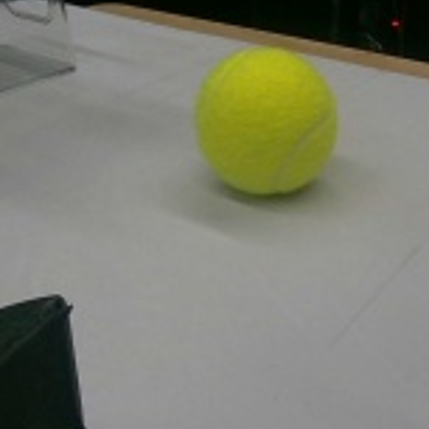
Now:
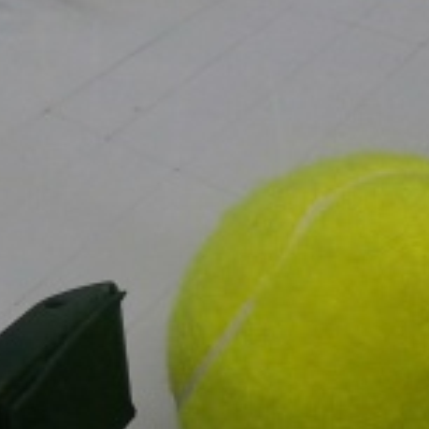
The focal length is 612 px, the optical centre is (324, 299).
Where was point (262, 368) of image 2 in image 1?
[227, 85]
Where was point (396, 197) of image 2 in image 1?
[269, 50]
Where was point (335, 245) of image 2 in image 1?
[249, 57]
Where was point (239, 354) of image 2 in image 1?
[220, 84]
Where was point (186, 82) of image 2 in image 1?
[189, 90]
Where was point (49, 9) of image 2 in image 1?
[111, 62]
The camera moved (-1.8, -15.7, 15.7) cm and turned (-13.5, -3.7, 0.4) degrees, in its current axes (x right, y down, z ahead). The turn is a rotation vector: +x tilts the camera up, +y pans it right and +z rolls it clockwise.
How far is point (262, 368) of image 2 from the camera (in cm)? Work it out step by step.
Same point in image 1: (227, 85)
Lens distortion: small
With the camera's turn undone = (227, 85) rotated by (13.5, 3.7, -0.4) degrees = (256, -91)
Parallax in y = -91 - 368 = -459 px
Pixels from centre = -91 - 299 = -390 px
Depth = (focal length * move down - pixels from centre * move ahead) / parallax = (612 * (-15.7) - (-390) * 15.7) / (-459) = (-9608.4 - (-6123)) / (-459) = -3485.4 / (-459) = 7.6 cm
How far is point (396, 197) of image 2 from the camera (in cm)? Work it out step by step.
Same point in image 1: (269, 50)
Lens distortion: small
With the camera's turn undone = (269, 50) rotated by (13.5, 3.7, -0.4) degrees = (301, -138)
Parallax in y = -138 - 197 = -335 px
Pixels from centre = -138 - 299 = -437 px
Depth = (focal length * move down - pixels from centre * move ahead) / parallax = (612 * (-15.7) - (-437) * 15.7) / (-335) = (-9608.4 - (-6860.9)) / (-335) = -2747.5 / (-335) = 8.2 cm
